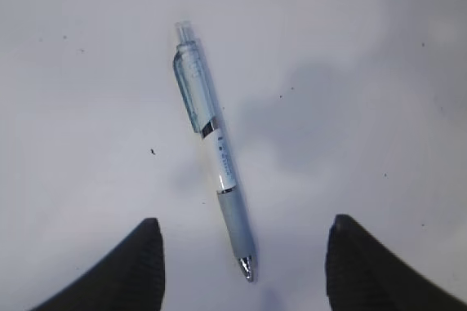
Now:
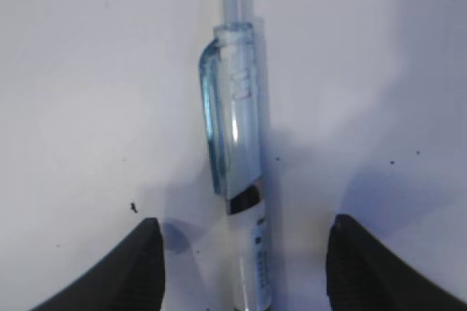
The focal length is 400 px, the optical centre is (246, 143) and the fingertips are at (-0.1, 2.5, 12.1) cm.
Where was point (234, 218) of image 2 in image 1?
[205, 139]
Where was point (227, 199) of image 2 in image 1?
[200, 131]
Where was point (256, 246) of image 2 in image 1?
[220, 151]
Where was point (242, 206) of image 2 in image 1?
[208, 131]
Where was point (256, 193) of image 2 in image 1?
[214, 124]
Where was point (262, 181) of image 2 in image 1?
[216, 119]
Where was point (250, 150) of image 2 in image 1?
[206, 103]
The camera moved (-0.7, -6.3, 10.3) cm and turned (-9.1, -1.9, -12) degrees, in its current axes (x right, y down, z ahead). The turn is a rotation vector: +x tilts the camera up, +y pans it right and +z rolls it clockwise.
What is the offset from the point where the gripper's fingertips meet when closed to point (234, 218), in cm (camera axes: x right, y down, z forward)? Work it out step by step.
In image 1: (205, 139)
Lens distortion: small
Corrected for the turn = (205, 139) rotated by (9.1, 1.9, 12) degrees = (226, 68)
Parallax in y = 68 - 218 = -150 px
Pixels from centre = 68 - 143 = -75 px
Depth = (focal length · move down - pixels from centre · move ahead) / parallax = (400 · (-6.3) - (-75) · 10.3) / (-150) = (-2520 - (-772.5)) / (-150) = -1747.5 / (-150) = 11.7 cm
Right of the camera = (x - centre x) · depth / focal length = (234 - 246) · 11.7 / 400 = -0.4 cm
Down from the camera = (y - centre y) · depth / focal length = (218 - 143) · 11.7 / 400 = 2.2 cm
Offset = (right, down, depth) - fingertips = (-0.4, 2.2, 11.7) - (-0.1, 2.5, 12.1) = (-0.3, -0.3, -0.4) cm
Would the fingertips close on that exact spot? yes
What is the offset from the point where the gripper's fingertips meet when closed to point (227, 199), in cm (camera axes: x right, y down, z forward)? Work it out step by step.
In image 1: (200, 131)
Lens distortion: small
Corrected for the turn = (200, 131) rotated by (9.1, 1.9, 12) degrees = (223, 59)
Parallax in y = 59 - 199 = -140 px
Pixels from centre = 59 - 143 = -84 px
Depth = (focal length · move down - pixels from centre · move ahead) / parallax = (400 · (-6.3) - (-84) · 10.3) / (-140) = (-2520 - (-865.2)) / (-140) = -1654.8 / (-140) = 11.8 cm
Right of the camera = (x - centre x) · depth / focal length = (227 - 246) · 11.8 / 400 = -0.6 cm
Down from the camera = (y - centre y) · depth / focal length = (199 - 143) · 11.8 / 400 = 1.7 cm
Offset = (right, down, depth) - fingertips = (-0.6, 1.7, 11.8) - (-0.1, 2.5, 12.1) = (-0.5, -0.8, -0.3) cm
Would the fingertips close on that exact spot? yes
